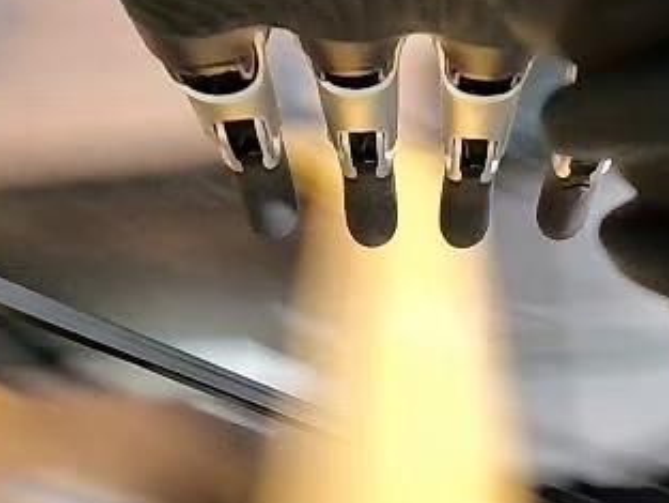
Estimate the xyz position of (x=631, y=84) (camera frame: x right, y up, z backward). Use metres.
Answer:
(0.026, 0.014, -0.055)

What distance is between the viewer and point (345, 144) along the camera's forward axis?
0.158 m

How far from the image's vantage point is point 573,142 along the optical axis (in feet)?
0.216

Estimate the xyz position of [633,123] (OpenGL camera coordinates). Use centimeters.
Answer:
(2.6, 1.1, -5.5)

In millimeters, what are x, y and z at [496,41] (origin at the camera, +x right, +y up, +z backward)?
(25, 32, -102)

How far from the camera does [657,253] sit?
0.060 m

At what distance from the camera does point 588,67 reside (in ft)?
0.203

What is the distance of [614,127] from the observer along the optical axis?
0.190 feet

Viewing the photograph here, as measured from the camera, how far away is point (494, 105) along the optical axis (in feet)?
0.428

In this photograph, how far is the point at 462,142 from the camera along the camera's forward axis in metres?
0.146

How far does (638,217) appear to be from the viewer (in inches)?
2.55

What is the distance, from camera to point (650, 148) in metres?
0.055
